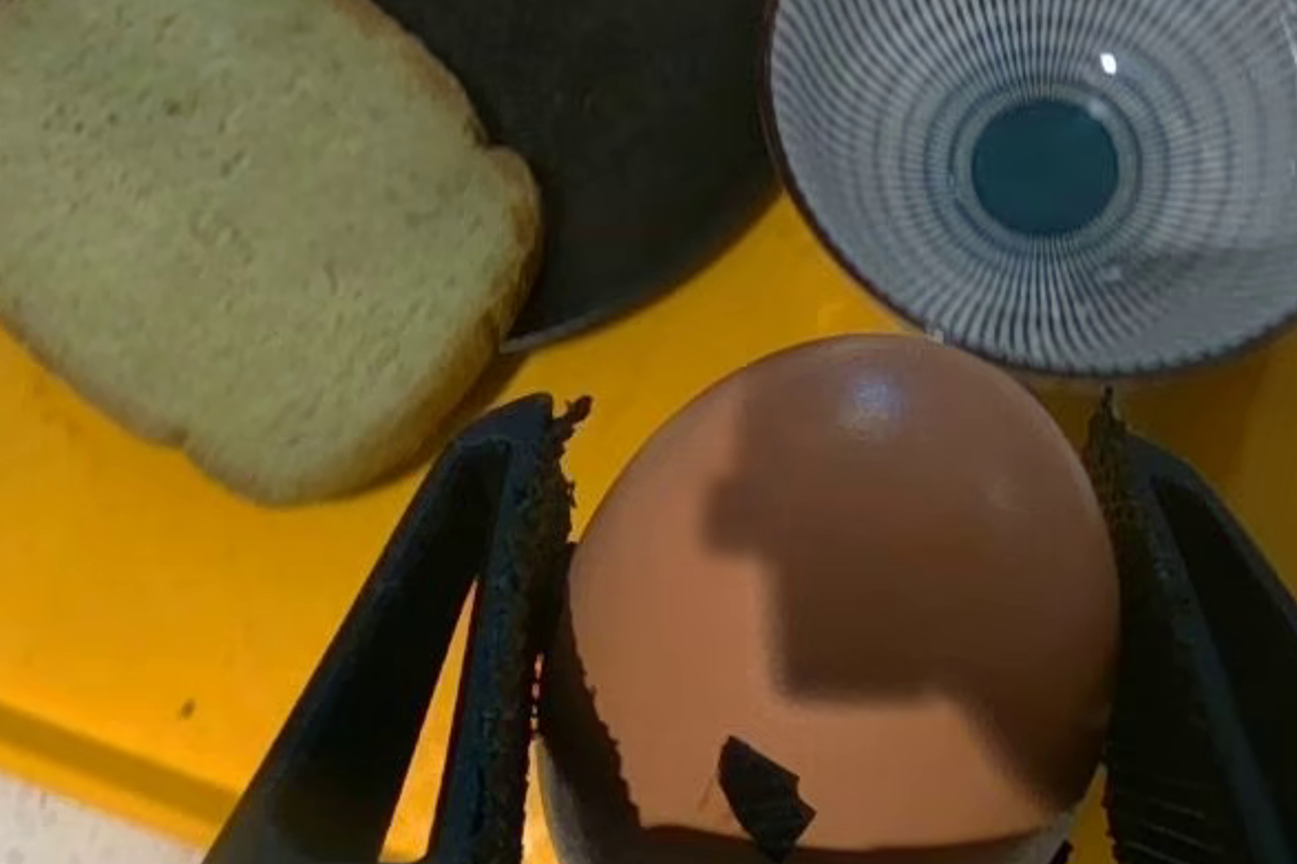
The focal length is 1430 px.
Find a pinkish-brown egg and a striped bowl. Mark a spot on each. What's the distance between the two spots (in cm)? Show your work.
Pinkish-brown egg: pixel (838, 672), depth ≈ 9.5 cm
Striped bowl: pixel (1094, 62), depth ≈ 28.0 cm
Difference across the image ≈ 12.3 cm
Depth difference = 28.0 - 9.5 = 18.5 cm
Total distance = √(difference across the image² + depth difference²) = √(12.3² + 18.5²) = 22.2 cm
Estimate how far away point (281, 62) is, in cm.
29.2
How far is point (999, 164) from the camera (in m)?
0.278
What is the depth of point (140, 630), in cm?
31.6
